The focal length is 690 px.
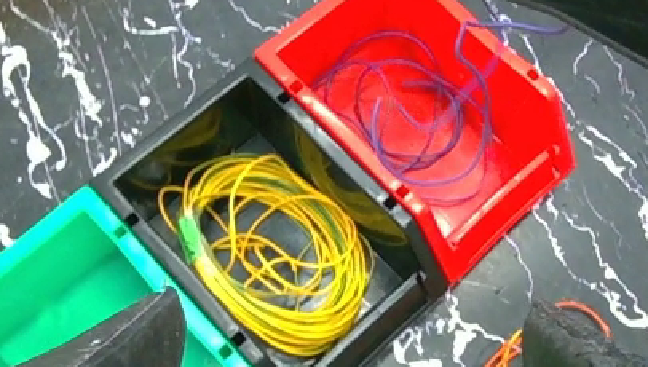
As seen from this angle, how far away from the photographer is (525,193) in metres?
0.433

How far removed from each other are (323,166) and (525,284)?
159mm

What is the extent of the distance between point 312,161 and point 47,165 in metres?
0.188

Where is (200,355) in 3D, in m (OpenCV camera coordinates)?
(-0.077, 0.108, 0.432)

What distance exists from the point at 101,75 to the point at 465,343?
1.033 ft

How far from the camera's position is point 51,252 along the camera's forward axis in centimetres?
39.6

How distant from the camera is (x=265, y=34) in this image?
1.696ft

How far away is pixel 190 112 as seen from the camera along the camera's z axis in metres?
0.409

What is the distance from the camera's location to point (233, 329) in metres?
0.361

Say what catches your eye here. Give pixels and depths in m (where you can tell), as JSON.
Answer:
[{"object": "coiled yellow cable", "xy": [276, 251]}, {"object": "purple cable", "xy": [412, 125]}, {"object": "black bin", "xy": [396, 305], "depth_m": 0.405}]

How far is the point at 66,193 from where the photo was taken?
1.552 feet

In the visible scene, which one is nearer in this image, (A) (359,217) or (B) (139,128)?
(A) (359,217)

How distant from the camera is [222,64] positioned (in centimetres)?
50.8

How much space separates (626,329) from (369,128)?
219 mm

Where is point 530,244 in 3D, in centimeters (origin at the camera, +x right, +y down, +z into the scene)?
(14.1, 4.2, 46.1)

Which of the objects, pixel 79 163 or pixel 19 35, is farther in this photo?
pixel 19 35

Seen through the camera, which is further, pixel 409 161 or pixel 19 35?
pixel 19 35

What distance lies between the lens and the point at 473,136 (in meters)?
0.485
